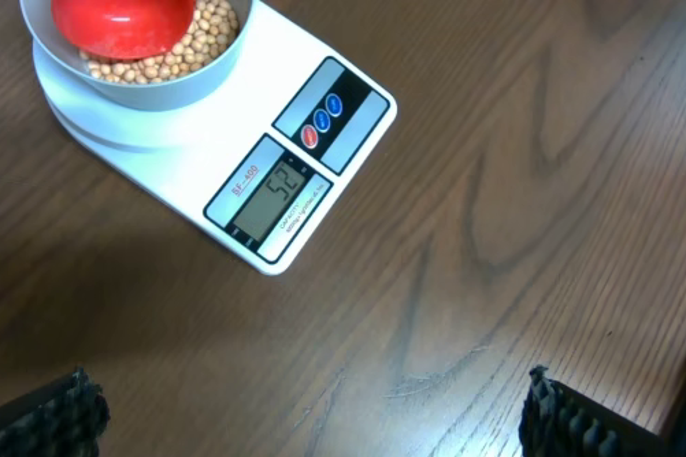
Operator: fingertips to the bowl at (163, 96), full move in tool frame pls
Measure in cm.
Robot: 8.1 centimetres to the left, 4.1 centimetres up, 17.3 centimetres forward
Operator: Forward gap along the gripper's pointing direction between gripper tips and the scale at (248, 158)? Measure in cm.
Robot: about 20.5 centimetres
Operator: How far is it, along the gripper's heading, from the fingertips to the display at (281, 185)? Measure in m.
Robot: about 0.200 metres
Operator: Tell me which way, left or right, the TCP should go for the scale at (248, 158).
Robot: left
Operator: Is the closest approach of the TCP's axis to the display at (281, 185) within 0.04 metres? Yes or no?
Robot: yes
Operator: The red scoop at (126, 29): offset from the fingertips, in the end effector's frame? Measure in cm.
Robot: 9.9 centimetres to the left, 7.3 centimetres up, 18.5 centimetres forward
